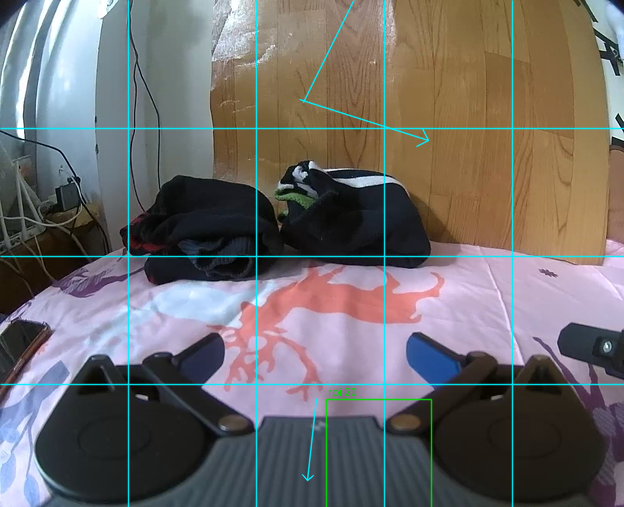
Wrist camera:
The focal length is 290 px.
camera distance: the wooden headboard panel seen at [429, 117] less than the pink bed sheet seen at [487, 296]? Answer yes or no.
No
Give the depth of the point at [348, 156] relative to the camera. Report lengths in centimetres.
45.0 cm
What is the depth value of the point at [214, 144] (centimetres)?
48.4 cm
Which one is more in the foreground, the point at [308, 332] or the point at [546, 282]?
The point at [308, 332]
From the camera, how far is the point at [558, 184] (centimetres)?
34.1 cm
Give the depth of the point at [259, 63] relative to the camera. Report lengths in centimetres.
40.5 cm
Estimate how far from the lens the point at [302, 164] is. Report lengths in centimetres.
37.1 cm
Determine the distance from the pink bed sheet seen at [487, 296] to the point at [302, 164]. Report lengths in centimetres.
28.0 cm
